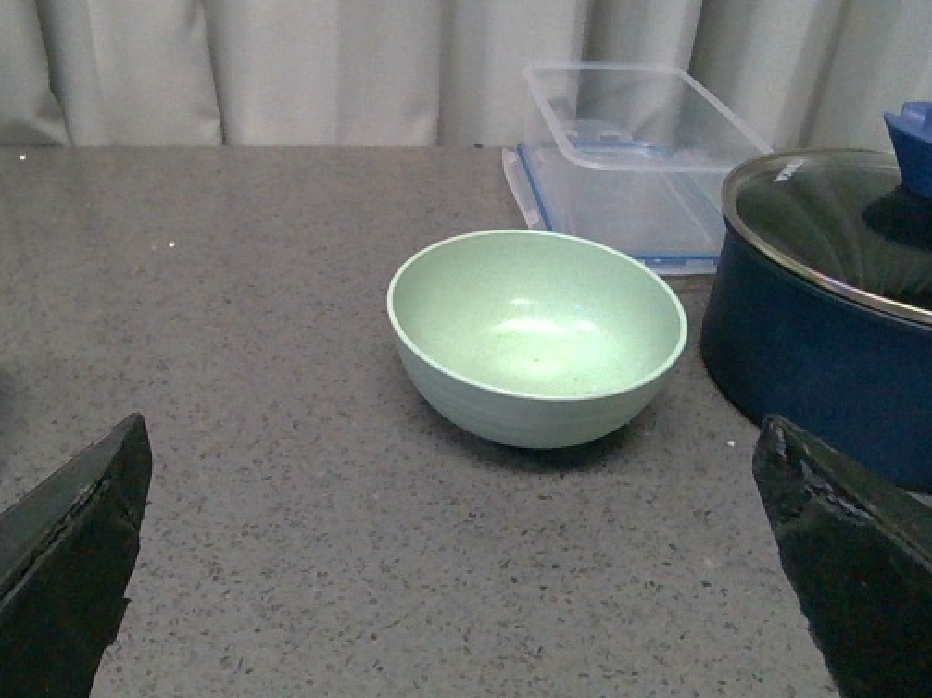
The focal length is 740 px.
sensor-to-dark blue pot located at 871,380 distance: 30.4 cm.
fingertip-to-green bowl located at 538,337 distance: 31.0 cm.
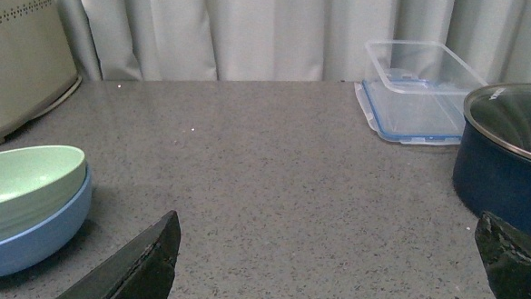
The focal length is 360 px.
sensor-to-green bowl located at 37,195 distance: 27.0 cm.
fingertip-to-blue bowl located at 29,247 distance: 27.7 cm.
